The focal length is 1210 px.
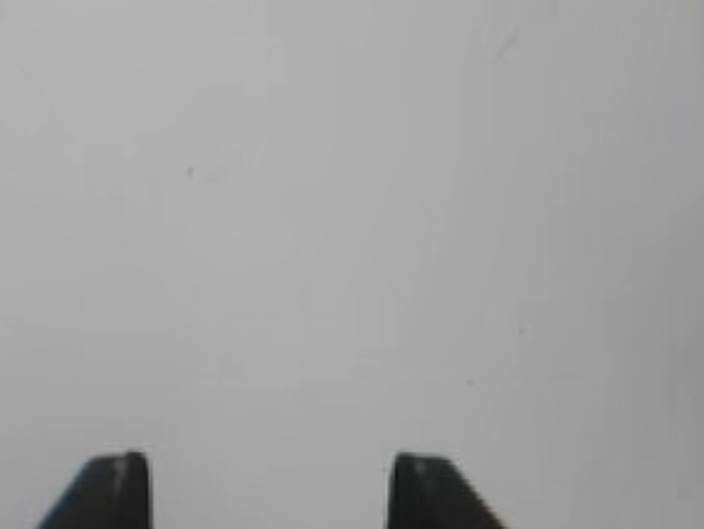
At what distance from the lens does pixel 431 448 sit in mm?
355

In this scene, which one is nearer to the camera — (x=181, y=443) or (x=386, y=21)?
(x=181, y=443)

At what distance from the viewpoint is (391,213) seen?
417mm

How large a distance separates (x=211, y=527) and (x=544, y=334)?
126mm

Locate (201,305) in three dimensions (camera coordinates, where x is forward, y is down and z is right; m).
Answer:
(0.380, 0.013, -0.048)

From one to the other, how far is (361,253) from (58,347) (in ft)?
0.344

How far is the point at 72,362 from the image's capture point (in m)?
0.359

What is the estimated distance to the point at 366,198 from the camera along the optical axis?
0.420 metres

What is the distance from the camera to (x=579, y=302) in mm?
400

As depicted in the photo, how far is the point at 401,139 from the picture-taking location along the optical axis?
1.451 ft

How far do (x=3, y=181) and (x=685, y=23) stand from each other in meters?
0.284

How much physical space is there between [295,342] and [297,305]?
1.5 cm

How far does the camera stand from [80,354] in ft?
1.187

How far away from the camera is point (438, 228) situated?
414 mm

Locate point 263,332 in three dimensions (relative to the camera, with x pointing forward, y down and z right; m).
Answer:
(0.375, 0.021, -0.028)

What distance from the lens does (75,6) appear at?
1.551 feet

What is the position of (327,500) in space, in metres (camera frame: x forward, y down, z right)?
(0.340, 0.066, -0.007)

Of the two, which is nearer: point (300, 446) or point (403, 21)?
point (300, 446)

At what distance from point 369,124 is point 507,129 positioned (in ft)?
0.168

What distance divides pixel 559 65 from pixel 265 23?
0.117 m
